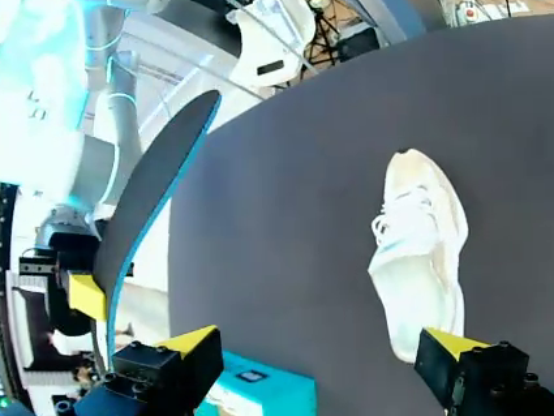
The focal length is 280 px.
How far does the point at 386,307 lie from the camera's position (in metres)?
0.300

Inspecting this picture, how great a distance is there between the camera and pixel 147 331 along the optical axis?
3305 millimetres

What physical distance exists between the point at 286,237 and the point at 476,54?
0.511 m

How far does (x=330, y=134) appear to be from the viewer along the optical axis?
1.705 feet

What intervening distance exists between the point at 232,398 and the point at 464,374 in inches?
21.71

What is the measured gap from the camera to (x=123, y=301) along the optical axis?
4.141m

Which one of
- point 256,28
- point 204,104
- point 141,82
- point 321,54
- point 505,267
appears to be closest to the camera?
point 204,104

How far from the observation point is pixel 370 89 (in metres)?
0.471

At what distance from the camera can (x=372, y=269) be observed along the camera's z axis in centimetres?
25.8

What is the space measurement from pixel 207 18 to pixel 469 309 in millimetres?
2164

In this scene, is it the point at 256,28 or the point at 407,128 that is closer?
the point at 407,128

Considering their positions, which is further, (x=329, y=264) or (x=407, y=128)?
(x=329, y=264)

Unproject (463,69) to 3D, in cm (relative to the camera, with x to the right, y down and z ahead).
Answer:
(30.1, -24.5, 34.5)

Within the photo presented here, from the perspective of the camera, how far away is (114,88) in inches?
16.43

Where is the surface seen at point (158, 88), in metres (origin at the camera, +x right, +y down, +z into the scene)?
(-1.826, -1.785, 3.591)

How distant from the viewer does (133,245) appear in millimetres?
158

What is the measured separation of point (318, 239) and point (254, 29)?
1432mm

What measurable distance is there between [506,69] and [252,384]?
707 millimetres

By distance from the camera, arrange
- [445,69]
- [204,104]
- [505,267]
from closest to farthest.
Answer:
1. [204,104]
2. [505,267]
3. [445,69]

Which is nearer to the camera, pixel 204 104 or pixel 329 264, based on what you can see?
pixel 204 104

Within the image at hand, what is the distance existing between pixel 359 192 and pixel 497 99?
28.7 centimetres

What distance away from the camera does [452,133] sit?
0.351 meters

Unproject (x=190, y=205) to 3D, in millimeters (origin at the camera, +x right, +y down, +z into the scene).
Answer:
(-280, -11, 865)
